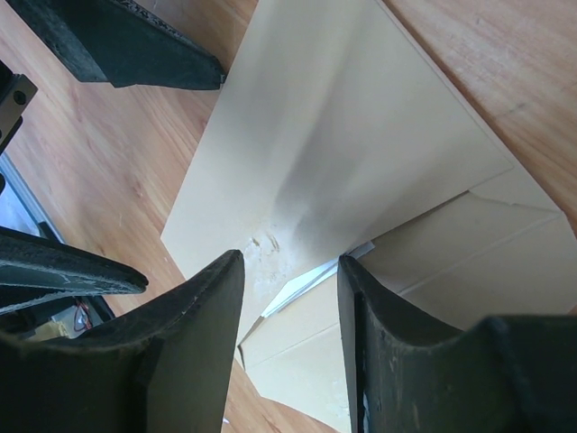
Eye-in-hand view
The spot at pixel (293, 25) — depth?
127 millimetres
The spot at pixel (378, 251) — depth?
139 millimetres
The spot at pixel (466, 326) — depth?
124 millimetres
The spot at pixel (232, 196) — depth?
194 millimetres
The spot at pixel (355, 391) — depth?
97 millimetres
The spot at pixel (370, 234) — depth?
138 millimetres
